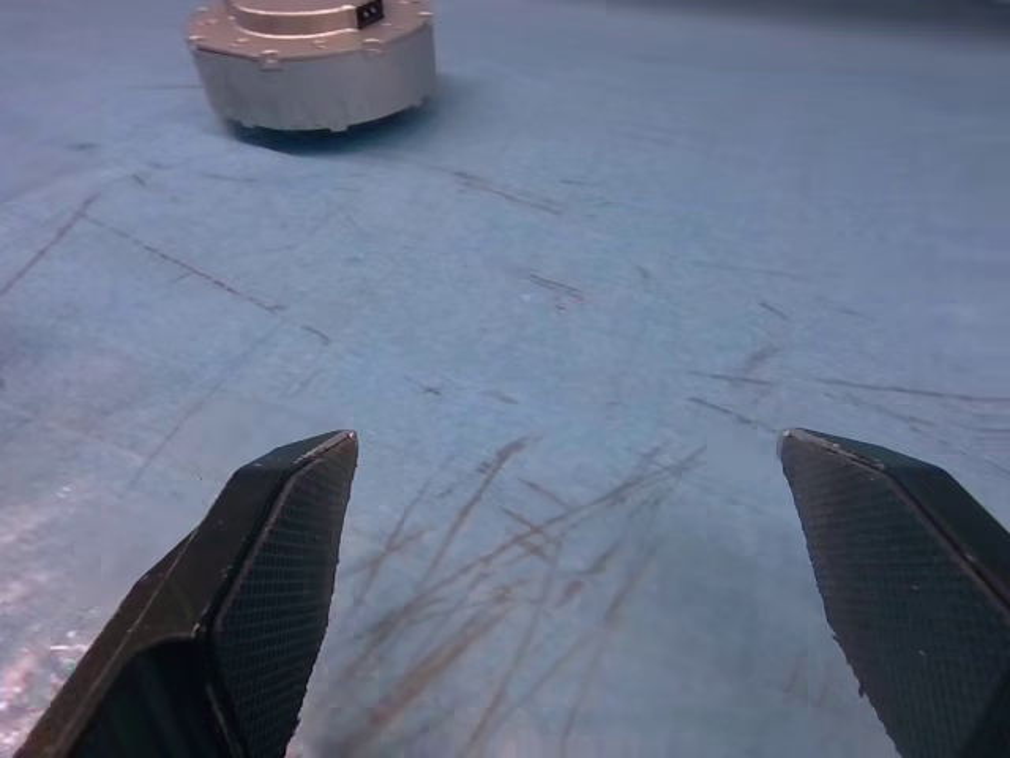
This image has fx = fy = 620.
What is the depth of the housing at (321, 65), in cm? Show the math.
True span ≈ 9.0 cm
Opposite edges: (196, 65), (434, 65)
Apparent span = 434 − 196 = 238 px
Distance from the camera = focal length × true span / apparent span = 620 × 9.0 / 238 = 23.4 cm
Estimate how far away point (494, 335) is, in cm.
16.5
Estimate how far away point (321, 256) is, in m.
0.19
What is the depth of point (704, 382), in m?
0.15
